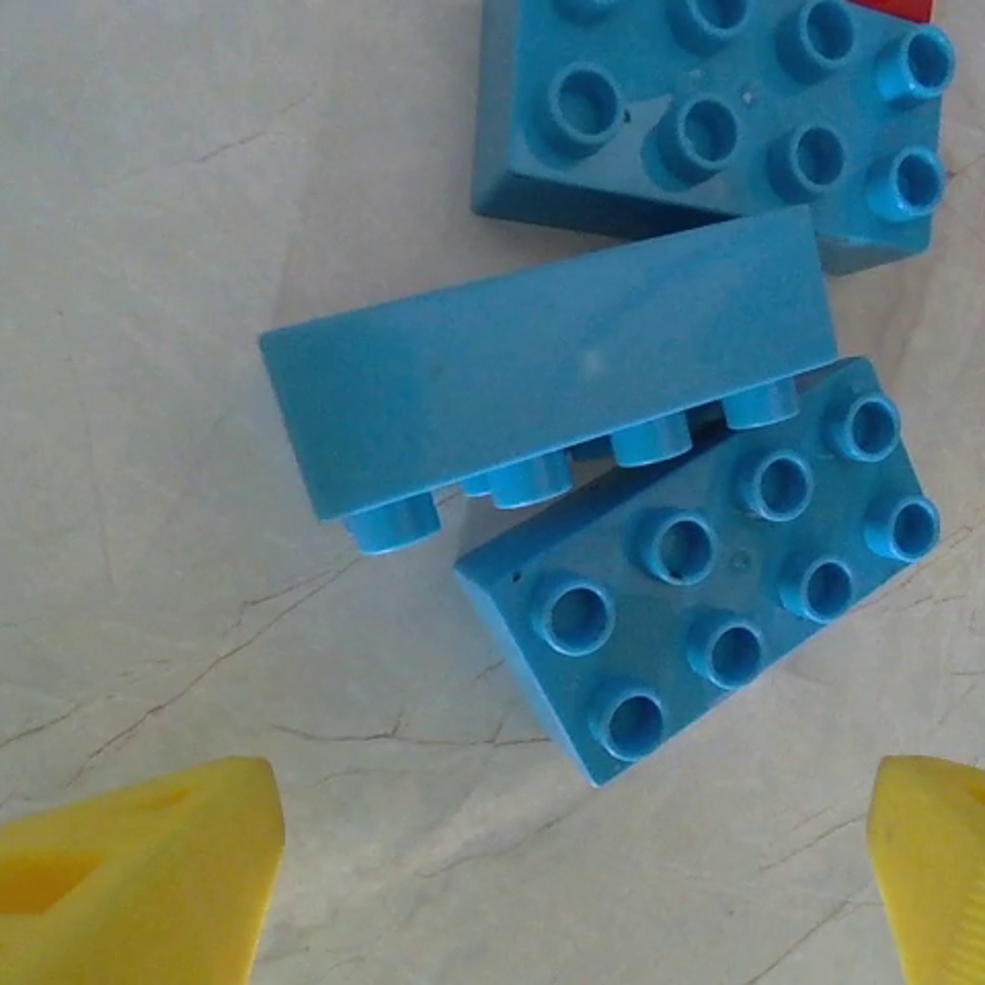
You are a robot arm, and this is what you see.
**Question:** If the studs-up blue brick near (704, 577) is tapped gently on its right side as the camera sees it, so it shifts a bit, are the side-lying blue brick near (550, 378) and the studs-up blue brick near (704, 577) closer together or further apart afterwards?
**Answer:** closer together

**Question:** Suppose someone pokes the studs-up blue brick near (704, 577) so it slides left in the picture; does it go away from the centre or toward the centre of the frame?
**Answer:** toward the centre

